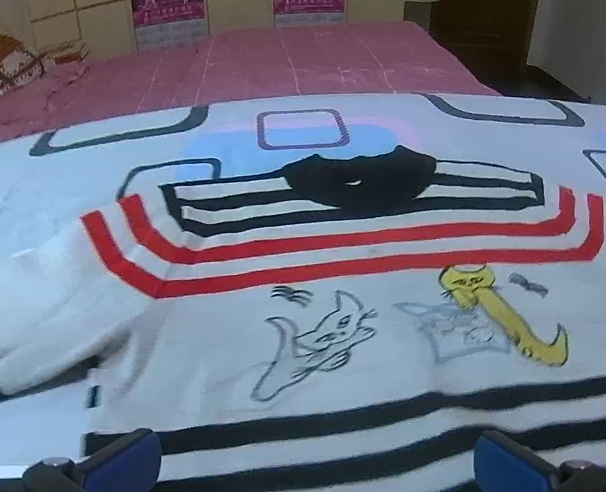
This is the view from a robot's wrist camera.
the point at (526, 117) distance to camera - 2.1 feet
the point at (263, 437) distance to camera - 0.9 feet
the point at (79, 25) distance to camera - 7.4 feet
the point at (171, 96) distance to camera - 4.8 feet
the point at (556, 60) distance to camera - 10.0 feet
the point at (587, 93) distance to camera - 9.1 feet
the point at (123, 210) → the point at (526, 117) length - 1.8 feet
